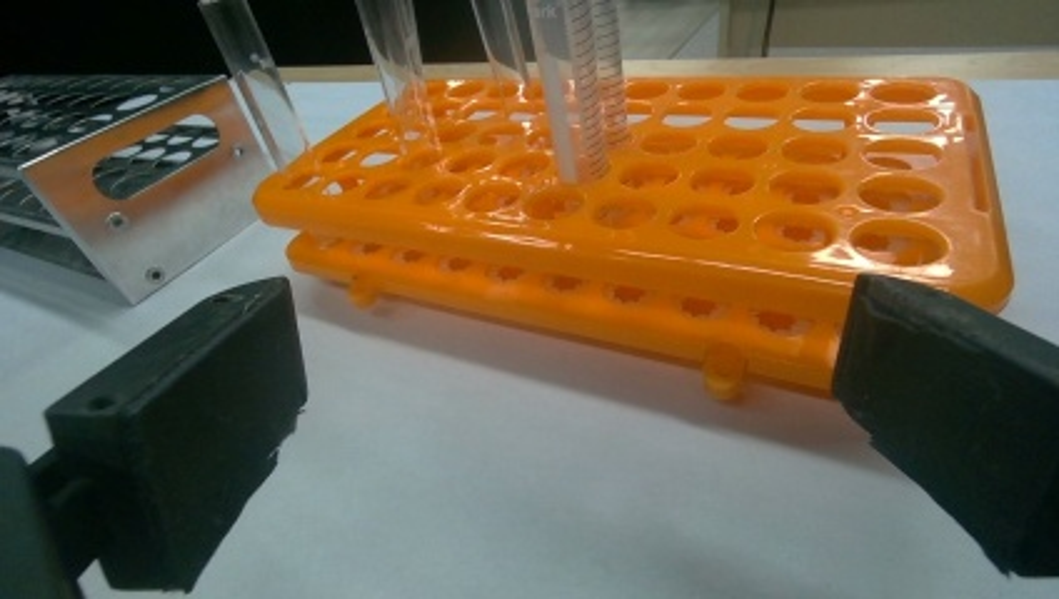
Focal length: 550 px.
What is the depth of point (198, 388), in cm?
6.6
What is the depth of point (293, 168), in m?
0.225
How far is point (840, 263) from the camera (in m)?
0.124
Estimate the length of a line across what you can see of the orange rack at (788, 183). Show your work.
Physical size ≈ 22.9 cm
Opposite edges: (298, 237), (1005, 237)
Size in pixels = 1005 - 298 = 707 px
